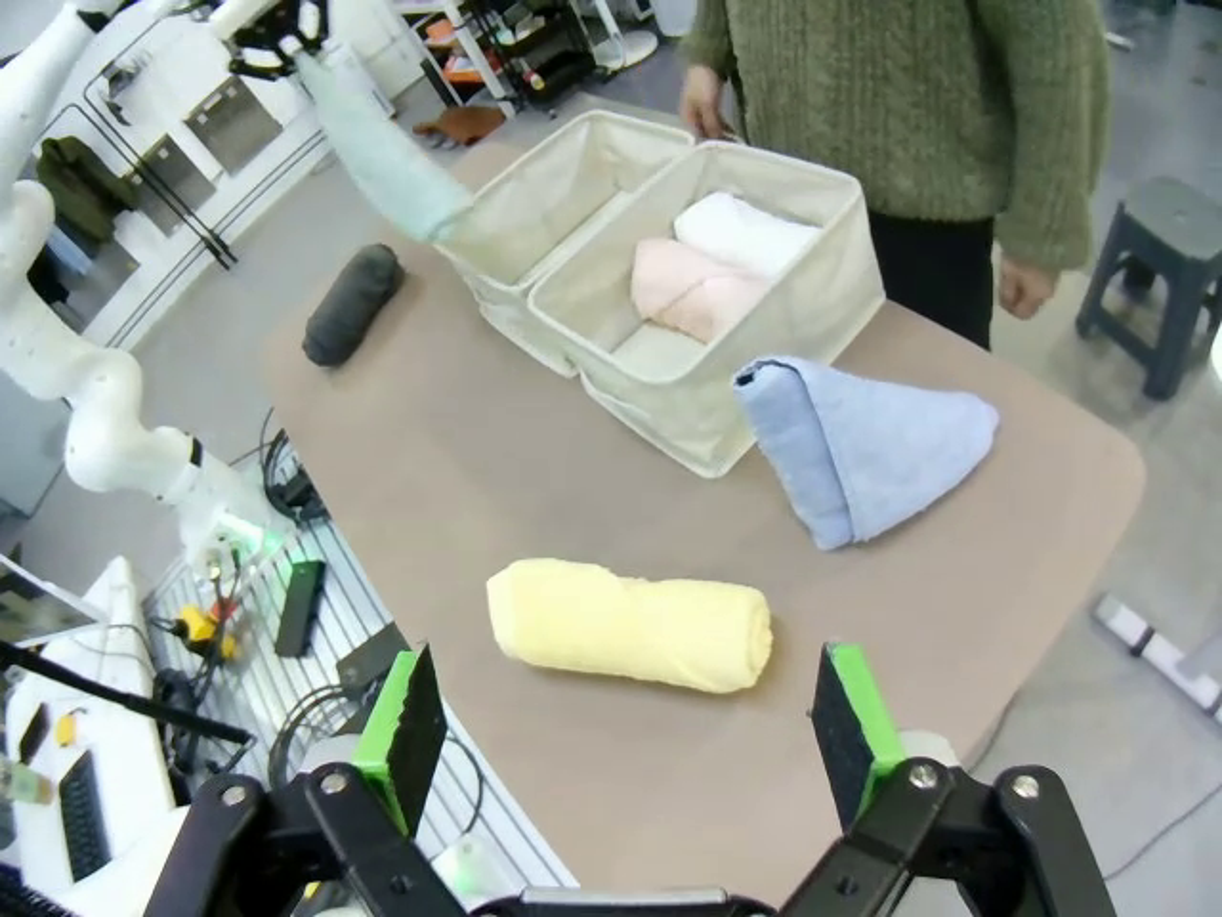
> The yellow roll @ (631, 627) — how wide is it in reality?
3.1 inches
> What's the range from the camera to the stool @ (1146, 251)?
44.7 inches
